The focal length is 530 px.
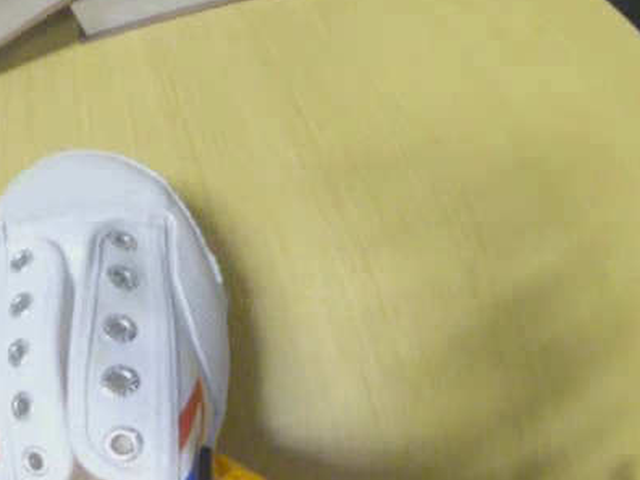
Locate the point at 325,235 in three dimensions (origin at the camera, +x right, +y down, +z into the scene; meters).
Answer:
(0.003, -0.003, 0.246)

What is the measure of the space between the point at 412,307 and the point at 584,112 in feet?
0.55

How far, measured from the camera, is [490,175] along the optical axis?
25.8cm

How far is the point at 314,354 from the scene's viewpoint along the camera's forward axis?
225 millimetres

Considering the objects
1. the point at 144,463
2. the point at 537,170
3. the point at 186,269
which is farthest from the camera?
the point at 537,170

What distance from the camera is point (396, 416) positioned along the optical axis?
21.4cm

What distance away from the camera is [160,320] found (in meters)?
0.14

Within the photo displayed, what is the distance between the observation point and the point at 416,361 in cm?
22.4

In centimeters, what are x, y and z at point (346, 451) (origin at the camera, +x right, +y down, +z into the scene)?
(1.5, 10.0, 20.7)

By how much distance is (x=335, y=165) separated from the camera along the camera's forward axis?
0.851ft

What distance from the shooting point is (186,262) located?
0.16m

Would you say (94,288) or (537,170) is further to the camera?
(537,170)

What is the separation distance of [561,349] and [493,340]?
1.42 inches

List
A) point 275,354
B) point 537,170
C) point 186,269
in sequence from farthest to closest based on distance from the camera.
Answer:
point 537,170 → point 275,354 → point 186,269

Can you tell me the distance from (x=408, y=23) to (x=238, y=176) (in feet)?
0.51

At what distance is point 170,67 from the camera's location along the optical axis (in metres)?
0.29

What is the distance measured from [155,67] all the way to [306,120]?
0.10 m

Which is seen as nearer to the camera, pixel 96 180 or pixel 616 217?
pixel 96 180

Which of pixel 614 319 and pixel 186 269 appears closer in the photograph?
pixel 186 269

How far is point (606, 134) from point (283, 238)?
0.20 m

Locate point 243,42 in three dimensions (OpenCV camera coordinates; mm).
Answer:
(-40, -135, 295)

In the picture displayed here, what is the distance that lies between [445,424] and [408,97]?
0.608 feet

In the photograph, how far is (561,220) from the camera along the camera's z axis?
0.25m
